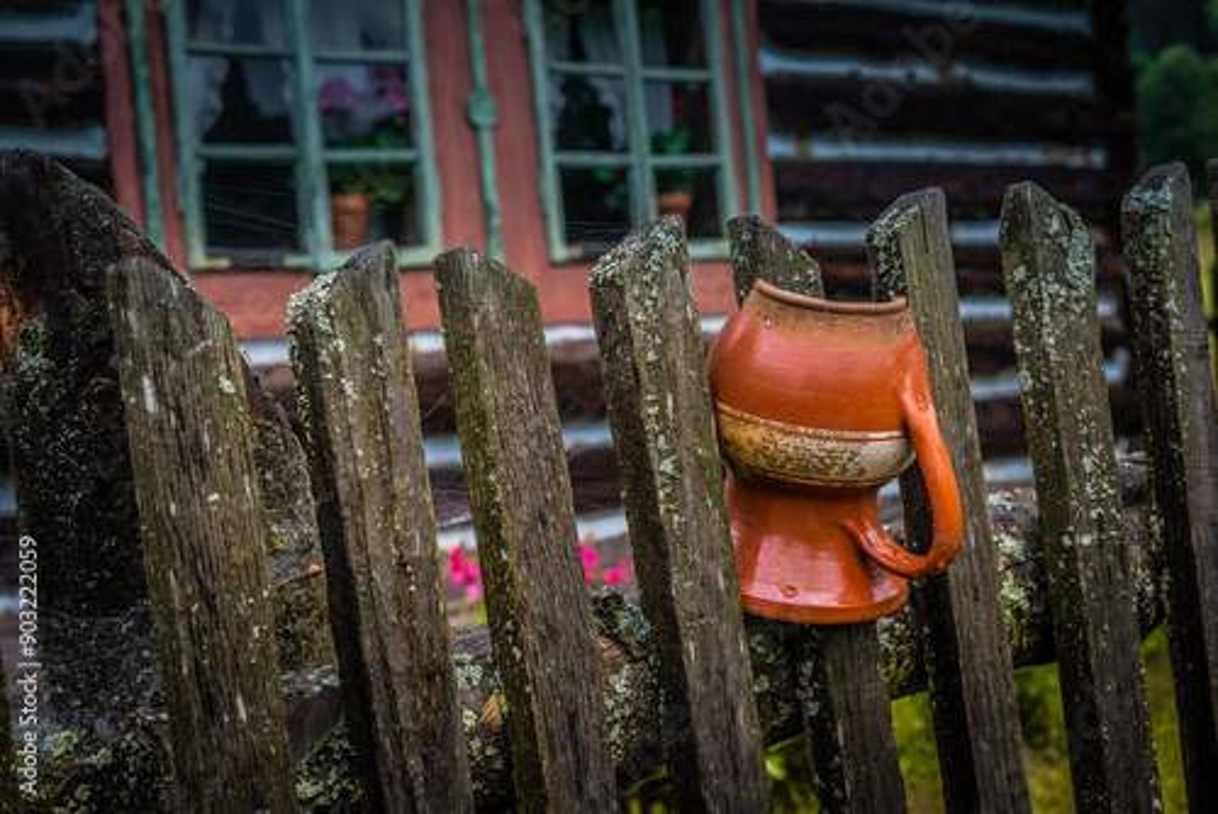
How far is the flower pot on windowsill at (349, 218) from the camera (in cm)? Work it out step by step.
Endpoints: (349, 192), (349, 251)
Real span ~ 21.1 cm
Span in pixels = 251 - 192 = 59 px
Focal length ~ 940 px
Depth = focal length * real span / span in pixels = 940 * 21.1 / 59 = 336.2 cm
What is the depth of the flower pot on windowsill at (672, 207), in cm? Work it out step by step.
Endpoints: (656, 204), (692, 204)
Real span ~ 14.7 cm
Span in pixels = 692 - 656 = 36 px
Depth = focal length * real span / span in pixels = 940 * 14.7 / 36 = 383.8 cm
